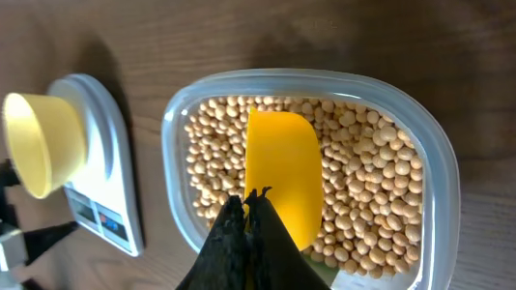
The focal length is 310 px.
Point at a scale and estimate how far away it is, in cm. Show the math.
Position in the image: (100, 189)
Edge pixels: (80, 74), (109, 242)
Apparent size = sqrt((109 - 80)^2 + (242 - 74)^2) = 170 px
True size: about 22.2 cm
Depth = focal length * true size / apparent size = 310 * 22.2 / 170 = 40.5 cm
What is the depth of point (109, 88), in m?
0.371
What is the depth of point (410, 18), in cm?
17.3
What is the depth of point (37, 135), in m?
0.393
